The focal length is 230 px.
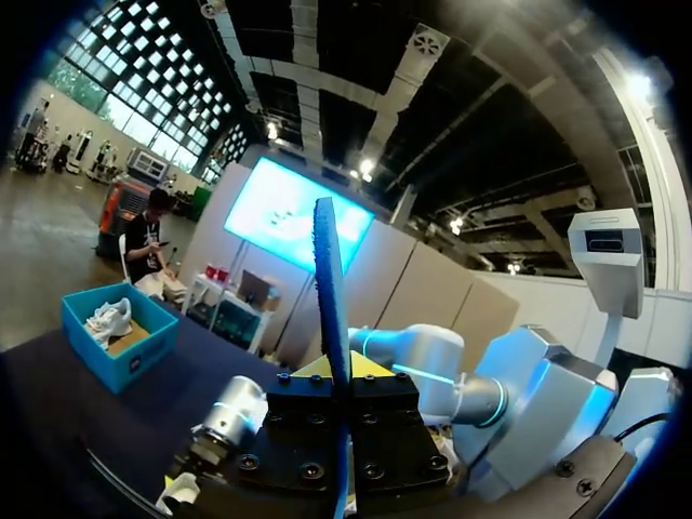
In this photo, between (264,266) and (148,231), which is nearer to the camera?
(148,231)

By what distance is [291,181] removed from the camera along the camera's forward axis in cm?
164.7

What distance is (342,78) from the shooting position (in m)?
3.745

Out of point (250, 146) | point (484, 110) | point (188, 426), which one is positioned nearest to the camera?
point (188, 426)

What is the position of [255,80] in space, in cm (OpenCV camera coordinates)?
(-242.9, -505.9, 440.4)

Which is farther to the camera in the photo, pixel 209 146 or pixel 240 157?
pixel 240 157

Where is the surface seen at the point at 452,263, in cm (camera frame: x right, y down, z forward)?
(110.6, -1.5, 215.7)

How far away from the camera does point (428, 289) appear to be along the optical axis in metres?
2.166

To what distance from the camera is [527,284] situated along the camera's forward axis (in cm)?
223.4

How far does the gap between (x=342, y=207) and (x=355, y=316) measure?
1.037 meters

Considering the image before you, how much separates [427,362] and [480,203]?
6642 millimetres

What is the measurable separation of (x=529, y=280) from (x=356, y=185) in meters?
6.459

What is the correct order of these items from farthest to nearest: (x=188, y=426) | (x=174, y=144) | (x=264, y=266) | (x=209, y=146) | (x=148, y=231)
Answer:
(x=209, y=146) → (x=174, y=144) → (x=264, y=266) → (x=148, y=231) → (x=188, y=426)

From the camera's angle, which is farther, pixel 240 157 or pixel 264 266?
pixel 240 157

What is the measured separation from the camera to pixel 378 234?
2135mm

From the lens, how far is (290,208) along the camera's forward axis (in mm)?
1678

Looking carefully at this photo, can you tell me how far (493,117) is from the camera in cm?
304.2

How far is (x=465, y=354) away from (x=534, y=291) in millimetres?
1166

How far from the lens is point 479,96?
283.5 cm

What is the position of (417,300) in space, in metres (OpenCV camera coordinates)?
(0.731, 0.350, 2.170)

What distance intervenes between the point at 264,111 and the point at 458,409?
8040 mm

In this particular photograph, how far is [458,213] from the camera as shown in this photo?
20.692ft

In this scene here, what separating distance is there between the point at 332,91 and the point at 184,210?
202.01 inches
